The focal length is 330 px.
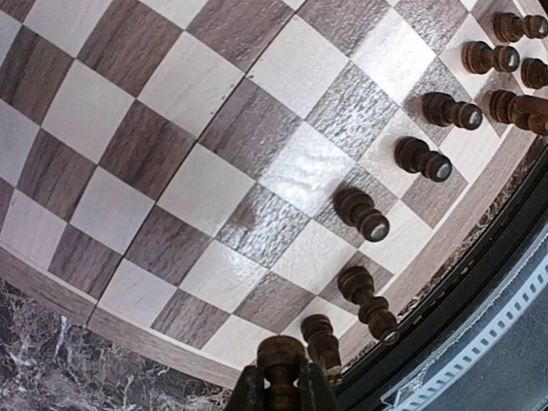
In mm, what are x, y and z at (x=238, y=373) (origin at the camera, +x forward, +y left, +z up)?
(173, 20, -96)

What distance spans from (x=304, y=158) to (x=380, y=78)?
46 mm

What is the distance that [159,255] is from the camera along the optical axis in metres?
0.14

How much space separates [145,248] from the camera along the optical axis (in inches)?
5.31

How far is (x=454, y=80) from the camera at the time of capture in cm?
12.9

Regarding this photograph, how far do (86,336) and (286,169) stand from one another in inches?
6.56

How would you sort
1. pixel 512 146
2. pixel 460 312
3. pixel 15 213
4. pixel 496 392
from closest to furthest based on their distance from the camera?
pixel 15 213 → pixel 512 146 → pixel 460 312 → pixel 496 392

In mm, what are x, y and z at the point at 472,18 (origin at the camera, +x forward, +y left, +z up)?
(119, -92, 86)

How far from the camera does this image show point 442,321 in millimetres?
221

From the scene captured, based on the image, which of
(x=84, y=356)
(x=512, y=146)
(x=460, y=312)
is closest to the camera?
(x=512, y=146)

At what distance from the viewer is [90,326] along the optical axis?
14.6 centimetres

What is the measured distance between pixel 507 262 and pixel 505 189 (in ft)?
0.22

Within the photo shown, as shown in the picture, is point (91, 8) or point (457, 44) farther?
point (457, 44)

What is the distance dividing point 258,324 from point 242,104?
10.5 cm

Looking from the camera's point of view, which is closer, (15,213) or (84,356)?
(15,213)

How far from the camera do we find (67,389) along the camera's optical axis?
7.76 inches

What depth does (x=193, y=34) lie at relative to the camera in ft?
0.35

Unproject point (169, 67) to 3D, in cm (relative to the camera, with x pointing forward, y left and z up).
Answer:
(11.0, 3.8, 5.0)

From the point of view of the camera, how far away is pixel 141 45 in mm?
104

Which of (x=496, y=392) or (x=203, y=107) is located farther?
(x=496, y=392)

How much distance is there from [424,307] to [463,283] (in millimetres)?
35

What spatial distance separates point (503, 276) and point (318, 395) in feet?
0.73

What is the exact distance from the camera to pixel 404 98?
12.9cm
